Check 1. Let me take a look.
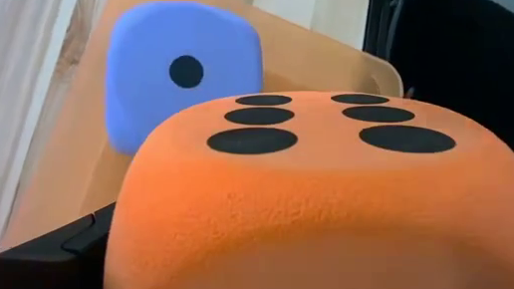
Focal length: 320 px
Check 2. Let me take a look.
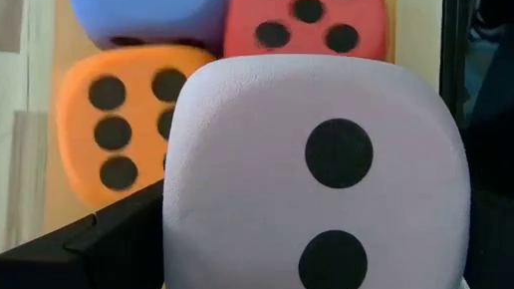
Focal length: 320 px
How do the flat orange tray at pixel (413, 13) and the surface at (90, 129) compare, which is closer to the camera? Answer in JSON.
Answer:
{"estimate": "surface at (90, 129)"}
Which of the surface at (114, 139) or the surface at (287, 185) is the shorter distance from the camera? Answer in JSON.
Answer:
{"estimate": "surface at (287, 185)"}
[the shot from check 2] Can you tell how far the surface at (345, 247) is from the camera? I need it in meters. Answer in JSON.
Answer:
{"estimate_m": 0.083}
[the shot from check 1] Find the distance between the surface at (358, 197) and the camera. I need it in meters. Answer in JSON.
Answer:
{"estimate_m": 0.059}
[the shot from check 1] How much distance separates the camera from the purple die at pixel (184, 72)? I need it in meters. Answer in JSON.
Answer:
{"estimate_m": 0.174}
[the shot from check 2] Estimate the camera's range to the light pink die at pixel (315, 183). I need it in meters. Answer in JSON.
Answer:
{"estimate_m": 0.082}
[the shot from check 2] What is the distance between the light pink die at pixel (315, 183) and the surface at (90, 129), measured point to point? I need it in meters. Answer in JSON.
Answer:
{"estimate_m": 0.119}
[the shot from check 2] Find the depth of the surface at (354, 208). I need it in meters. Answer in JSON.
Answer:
{"estimate_m": 0.082}
